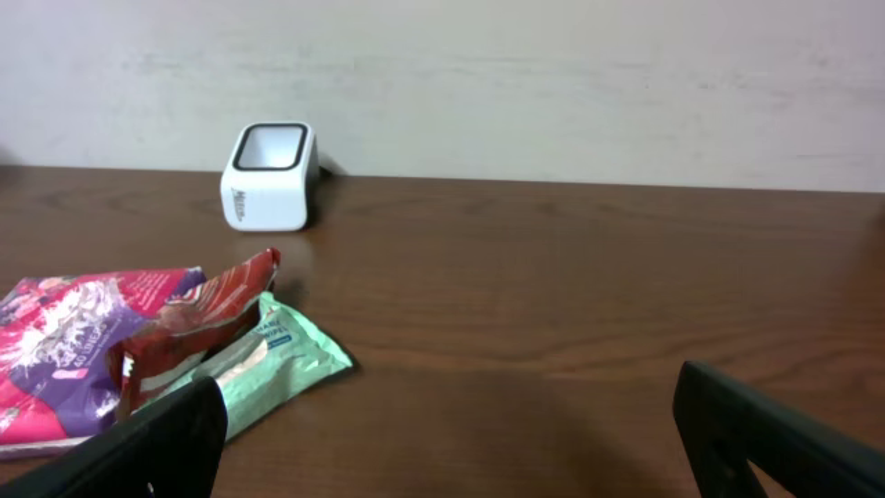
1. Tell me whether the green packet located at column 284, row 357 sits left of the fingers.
yes
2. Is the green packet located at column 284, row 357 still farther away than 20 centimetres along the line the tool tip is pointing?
no
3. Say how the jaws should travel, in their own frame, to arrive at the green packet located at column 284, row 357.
left: 9.6 centimetres, down: 10.5 centimetres and forward: 15.0 centimetres
